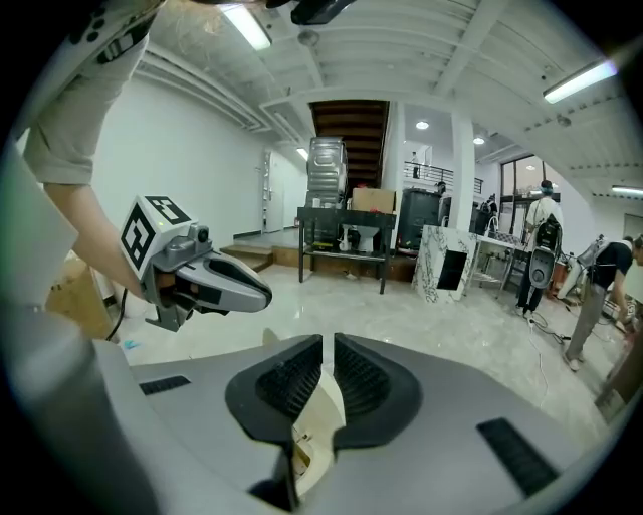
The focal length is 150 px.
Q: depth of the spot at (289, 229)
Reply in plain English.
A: Roughly 4.59 meters from the viewpoint.
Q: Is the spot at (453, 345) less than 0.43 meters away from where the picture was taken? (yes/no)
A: no
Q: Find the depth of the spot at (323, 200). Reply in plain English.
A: Roughly 2.16 meters from the viewpoint.
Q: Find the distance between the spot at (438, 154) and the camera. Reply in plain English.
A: Depth: 4.57 meters.
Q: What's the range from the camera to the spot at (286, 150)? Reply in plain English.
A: It's 3.80 meters away.
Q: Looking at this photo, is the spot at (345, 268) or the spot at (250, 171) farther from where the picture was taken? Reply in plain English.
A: That would be the spot at (250, 171).
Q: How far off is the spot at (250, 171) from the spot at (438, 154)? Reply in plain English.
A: Roughly 6.82 meters in a straight line.
